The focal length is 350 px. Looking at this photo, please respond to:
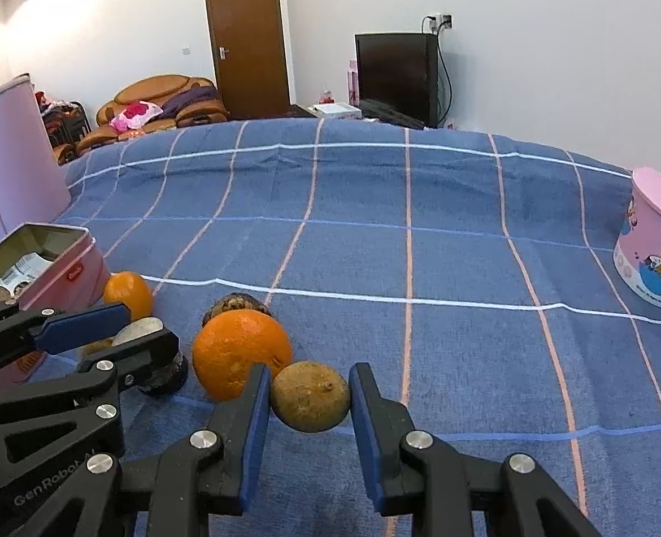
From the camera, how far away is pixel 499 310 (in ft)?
0.656

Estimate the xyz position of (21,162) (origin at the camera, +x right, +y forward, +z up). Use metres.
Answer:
(-0.395, 0.300, 0.145)

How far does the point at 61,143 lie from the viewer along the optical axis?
8.907 feet

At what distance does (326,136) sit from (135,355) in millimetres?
275

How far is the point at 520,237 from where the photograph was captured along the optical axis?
26.9 cm

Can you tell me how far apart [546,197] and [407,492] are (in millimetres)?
306

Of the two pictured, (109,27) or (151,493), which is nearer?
(151,493)

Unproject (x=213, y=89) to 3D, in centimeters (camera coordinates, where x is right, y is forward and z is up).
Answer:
(-117.7, 310.5, 186.7)

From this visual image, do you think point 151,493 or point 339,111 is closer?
point 151,493

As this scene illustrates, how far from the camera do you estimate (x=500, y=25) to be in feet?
3.142

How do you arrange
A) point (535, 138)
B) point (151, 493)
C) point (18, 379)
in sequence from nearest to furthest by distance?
point (151, 493) → point (18, 379) → point (535, 138)

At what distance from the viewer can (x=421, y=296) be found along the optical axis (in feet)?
0.708

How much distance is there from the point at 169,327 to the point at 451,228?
0.231 meters

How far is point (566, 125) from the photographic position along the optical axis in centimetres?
87.2

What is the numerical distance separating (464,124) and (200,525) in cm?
163.1

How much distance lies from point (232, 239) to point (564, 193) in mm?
308

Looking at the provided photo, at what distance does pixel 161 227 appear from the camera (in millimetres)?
307

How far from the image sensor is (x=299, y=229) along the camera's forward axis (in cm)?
28.5

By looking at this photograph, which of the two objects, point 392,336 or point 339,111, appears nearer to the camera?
point 392,336

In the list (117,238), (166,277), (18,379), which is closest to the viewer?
(18,379)

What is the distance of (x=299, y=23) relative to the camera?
3.103 meters

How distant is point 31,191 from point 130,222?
190 mm

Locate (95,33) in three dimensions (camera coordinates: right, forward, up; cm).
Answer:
(-263.1, 261.8, 279.1)
